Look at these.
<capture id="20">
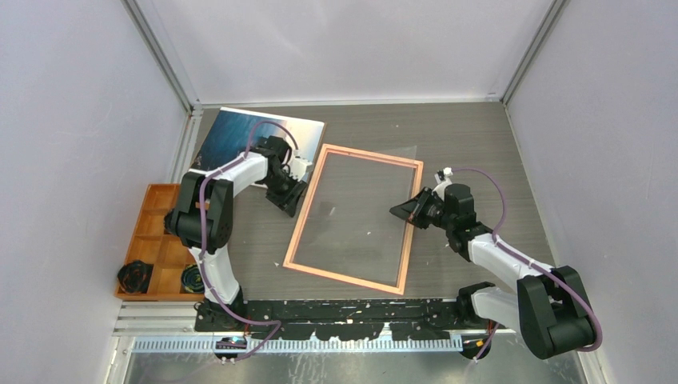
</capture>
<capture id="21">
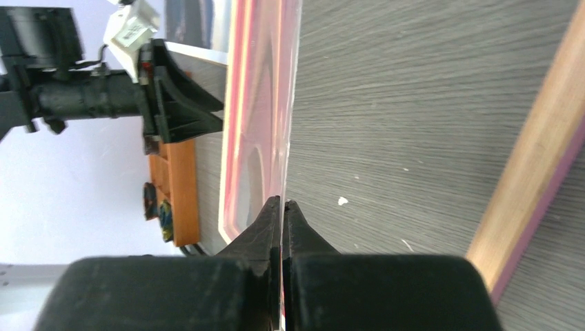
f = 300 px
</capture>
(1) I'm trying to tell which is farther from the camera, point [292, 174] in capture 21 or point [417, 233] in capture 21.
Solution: point [292, 174] in capture 21
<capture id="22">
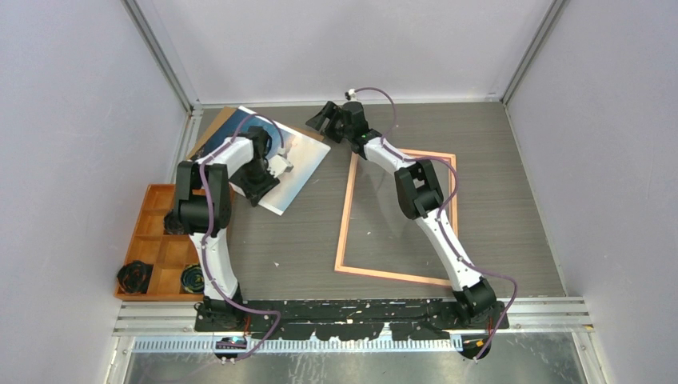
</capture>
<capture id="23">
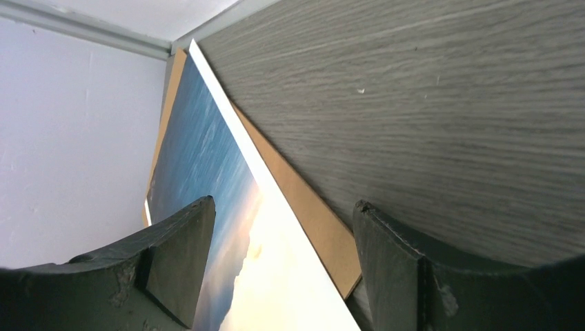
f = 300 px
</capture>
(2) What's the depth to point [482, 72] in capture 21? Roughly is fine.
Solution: 0.15 meters
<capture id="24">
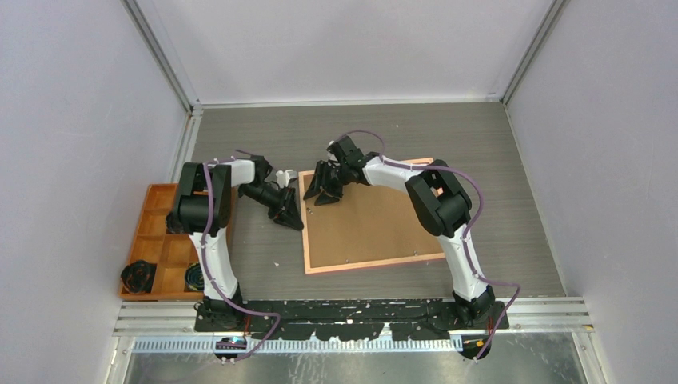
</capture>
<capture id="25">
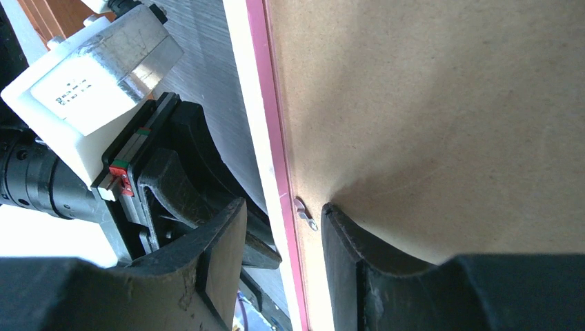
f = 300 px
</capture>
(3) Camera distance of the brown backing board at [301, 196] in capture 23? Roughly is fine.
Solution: 0.19 meters
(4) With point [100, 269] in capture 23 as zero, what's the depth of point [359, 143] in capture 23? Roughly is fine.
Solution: 0.09 meters
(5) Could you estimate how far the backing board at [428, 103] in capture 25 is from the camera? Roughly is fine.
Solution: 0.08 meters
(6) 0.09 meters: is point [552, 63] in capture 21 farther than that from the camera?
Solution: yes
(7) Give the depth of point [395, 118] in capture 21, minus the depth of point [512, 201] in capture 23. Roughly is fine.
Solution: 0.10 meters
